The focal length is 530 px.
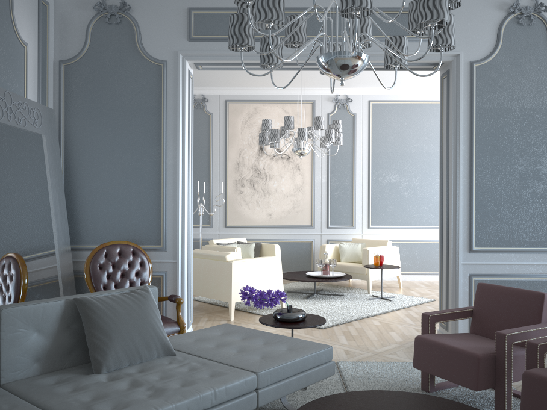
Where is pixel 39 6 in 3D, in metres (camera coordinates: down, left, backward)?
(-1.41, 1.66, -3.78)

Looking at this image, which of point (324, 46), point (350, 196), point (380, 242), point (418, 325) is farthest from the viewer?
point (350, 196)

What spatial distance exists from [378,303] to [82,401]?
14.0 feet

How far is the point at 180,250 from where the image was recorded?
405 centimetres

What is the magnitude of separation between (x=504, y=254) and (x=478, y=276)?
26cm

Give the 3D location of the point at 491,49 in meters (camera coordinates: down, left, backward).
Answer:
(-1.17, -1.64, -4.02)

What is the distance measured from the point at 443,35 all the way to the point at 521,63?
82.9 inches

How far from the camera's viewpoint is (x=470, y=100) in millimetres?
4018

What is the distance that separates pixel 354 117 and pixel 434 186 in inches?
59.3

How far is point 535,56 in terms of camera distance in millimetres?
4020

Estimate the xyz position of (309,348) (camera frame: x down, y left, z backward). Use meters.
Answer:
(0.73, -0.19, -2.73)

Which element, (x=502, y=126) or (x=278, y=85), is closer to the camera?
(x=502, y=126)

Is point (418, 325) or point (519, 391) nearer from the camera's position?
point (519, 391)

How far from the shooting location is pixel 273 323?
3185 millimetres

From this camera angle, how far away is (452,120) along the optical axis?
13.3ft

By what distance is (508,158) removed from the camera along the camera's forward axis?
13.2 ft

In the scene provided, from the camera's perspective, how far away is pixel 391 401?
2352 mm

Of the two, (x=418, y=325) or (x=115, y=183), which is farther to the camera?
(x=418, y=325)

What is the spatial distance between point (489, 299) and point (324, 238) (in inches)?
178

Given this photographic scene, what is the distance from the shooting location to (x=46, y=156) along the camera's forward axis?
3736mm

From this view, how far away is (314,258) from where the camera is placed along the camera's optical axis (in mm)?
7673

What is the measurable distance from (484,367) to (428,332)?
0.46 metres

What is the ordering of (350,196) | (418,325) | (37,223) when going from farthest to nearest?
(350,196), (418,325), (37,223)
